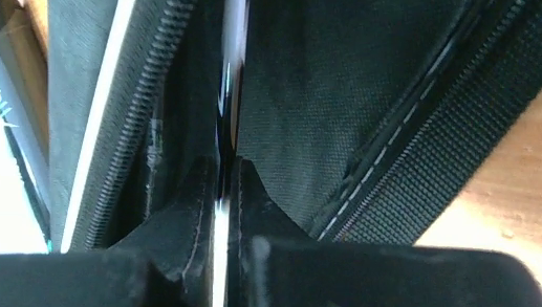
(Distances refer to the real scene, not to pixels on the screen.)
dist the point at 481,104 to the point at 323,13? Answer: 5.5 cm
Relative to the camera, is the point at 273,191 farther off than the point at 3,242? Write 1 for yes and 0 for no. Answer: 0
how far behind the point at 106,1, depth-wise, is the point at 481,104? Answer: 3.3 cm
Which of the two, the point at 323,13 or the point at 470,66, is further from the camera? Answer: the point at 323,13
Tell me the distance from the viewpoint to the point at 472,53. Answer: 11.8 cm
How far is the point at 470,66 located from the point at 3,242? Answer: 89.9 cm
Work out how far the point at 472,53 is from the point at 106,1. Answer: 9.0 cm
